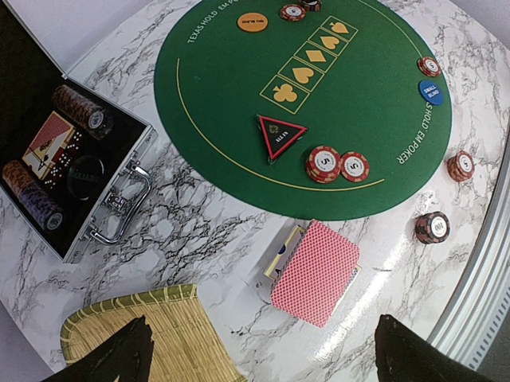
> What 3D move, in the hand's own frame, puts the fingertips on the dark triangular marker at (280, 133)? I need it in millimeters.
24 mm to the right, 23 mm up and 263 mm forward.
> Sideways move to line up with the orange disc, please. I need it in millimeters.
15 mm to the left.
> Estimate the left/right move needed to align the gripper with the red-backed card deck at (308, 288). I need it in millimeters.
48 mm to the right.
